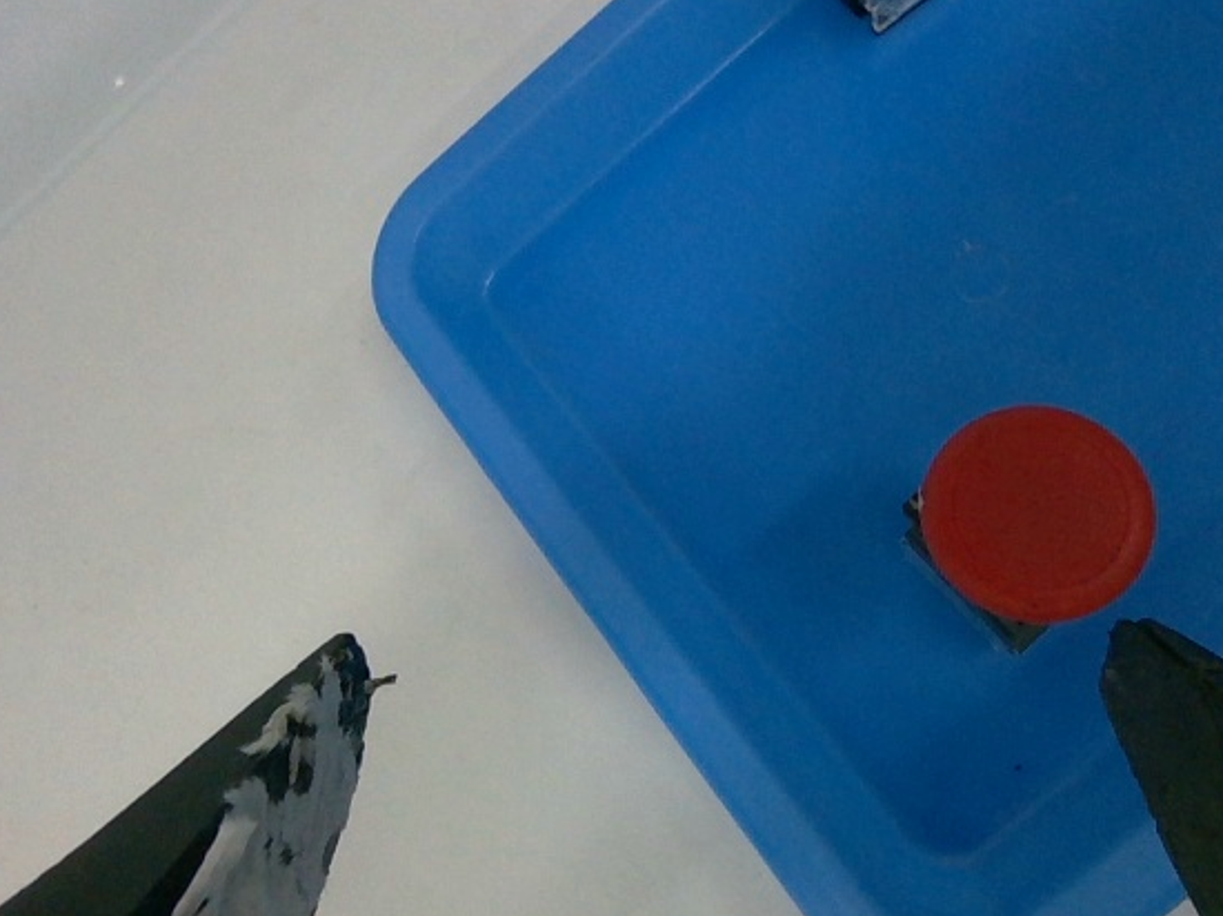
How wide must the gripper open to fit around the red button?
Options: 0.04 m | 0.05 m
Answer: 0.04 m
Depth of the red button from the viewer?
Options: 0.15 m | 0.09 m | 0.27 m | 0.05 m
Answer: 0.15 m
